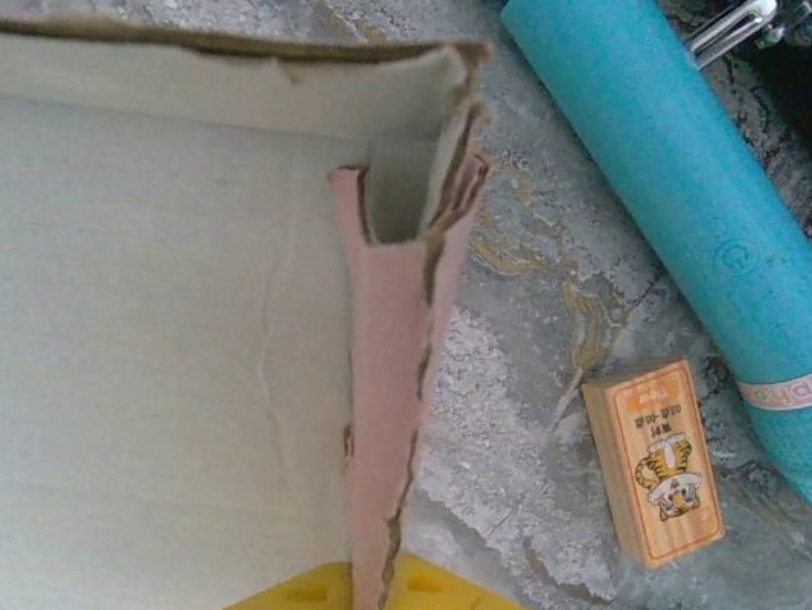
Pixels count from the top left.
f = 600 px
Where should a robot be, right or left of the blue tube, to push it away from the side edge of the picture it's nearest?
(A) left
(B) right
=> B
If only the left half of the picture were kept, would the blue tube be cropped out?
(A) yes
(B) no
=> A
